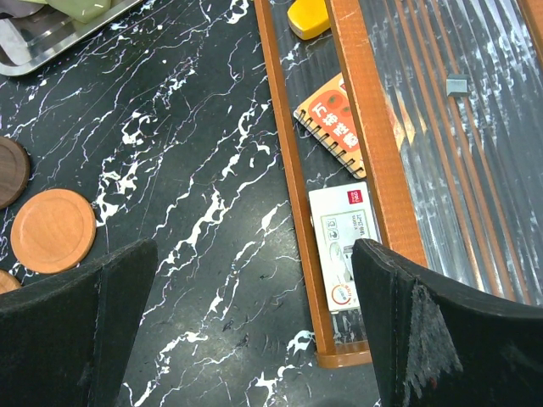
[request] Work out how far the spot at x=277, y=116 is from the camera's viewpoint. Measure in inches.
[reply] That's 13.6 inches.
[request] Work out how far the spot at x=360, y=191 is from the camera's viewpoint. Measure in inches.
[reply] That's 12.2 inches.
[request] Work out how far the spot at x=84, y=129 is from the camera's viewpoint. Measure in inches.
[reply] That's 14.9 inches.
[request] Work out how far the spot at x=158, y=234 is from the camera's viewpoint. Measure in inches.
[reply] That's 13.8 inches.
[request] Work out how far the spot at x=215, y=138 is from the camera's viewpoint. Measure in inches.
[reply] That's 14.6 inches.
[request] Work out how far the spot at x=369, y=93 is from the camera's viewpoint. Measure in inches.
[reply] That's 7.9 inches.
